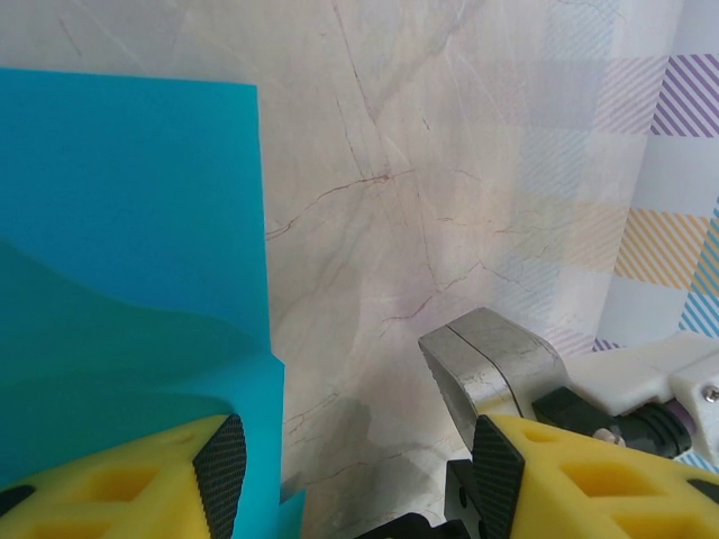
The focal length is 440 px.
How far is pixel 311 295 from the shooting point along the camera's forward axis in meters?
0.109

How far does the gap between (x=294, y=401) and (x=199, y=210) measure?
5.8cm

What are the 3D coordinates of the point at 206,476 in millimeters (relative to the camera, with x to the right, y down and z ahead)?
(-24, 34, 73)

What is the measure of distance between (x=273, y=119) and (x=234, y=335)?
44mm

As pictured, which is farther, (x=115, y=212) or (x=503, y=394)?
(x=503, y=394)

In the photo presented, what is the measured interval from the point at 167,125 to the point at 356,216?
0.055 metres

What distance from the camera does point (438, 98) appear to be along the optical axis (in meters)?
0.131

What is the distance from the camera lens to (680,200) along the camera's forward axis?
1.638 ft

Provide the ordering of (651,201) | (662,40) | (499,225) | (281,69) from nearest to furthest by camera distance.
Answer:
(281,69), (499,225), (662,40), (651,201)

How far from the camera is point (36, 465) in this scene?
0.066 meters

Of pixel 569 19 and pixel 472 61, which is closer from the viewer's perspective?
pixel 472 61

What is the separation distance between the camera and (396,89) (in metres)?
0.114

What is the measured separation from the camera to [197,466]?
0.069m

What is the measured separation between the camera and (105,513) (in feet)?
0.186

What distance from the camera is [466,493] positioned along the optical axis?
0.145 meters

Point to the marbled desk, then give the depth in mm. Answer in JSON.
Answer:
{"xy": [449, 168], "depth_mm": 147}

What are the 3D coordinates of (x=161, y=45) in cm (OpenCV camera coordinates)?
(-3.0, -3.5, 6.7)

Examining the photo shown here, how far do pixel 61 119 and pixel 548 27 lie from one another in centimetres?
19.2
